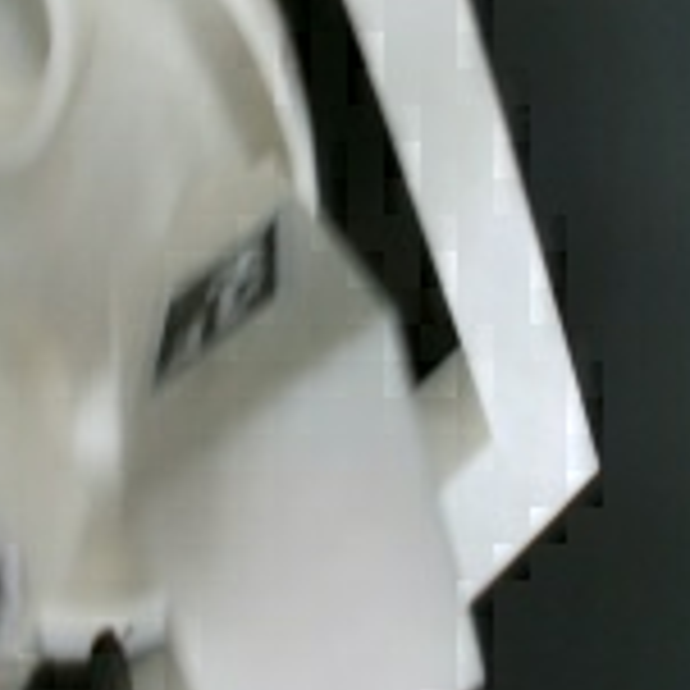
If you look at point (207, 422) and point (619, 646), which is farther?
point (619, 646)

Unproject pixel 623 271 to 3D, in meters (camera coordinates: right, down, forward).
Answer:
(0.074, -0.011, 0.188)

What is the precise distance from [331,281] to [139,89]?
0.078 metres

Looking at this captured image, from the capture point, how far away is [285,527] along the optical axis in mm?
90

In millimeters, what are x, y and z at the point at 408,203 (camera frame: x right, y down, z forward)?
(16, -20, 178)

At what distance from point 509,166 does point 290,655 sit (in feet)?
0.261

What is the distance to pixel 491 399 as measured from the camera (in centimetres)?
16.0

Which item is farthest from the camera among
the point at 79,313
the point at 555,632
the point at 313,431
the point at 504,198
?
the point at 555,632

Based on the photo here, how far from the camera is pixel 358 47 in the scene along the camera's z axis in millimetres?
168

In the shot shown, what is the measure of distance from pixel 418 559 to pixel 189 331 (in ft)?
0.141

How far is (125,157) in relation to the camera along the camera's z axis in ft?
0.534

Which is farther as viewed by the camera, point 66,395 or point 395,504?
point 66,395

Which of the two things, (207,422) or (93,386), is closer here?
(207,422)

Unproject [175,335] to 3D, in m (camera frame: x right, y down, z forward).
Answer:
(-0.027, -0.001, 0.116)

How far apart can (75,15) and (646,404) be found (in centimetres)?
15.5

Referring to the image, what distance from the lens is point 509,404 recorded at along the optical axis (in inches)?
6.33

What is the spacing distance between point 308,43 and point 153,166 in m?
0.038

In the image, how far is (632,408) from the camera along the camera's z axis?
199 mm

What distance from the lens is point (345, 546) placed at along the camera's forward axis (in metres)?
0.092

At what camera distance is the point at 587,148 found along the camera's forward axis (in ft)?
0.588

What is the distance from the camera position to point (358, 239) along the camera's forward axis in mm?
180

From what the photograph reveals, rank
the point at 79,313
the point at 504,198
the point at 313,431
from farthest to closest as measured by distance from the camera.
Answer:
the point at 79,313 → the point at 504,198 → the point at 313,431

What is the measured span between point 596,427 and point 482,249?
0.068 m
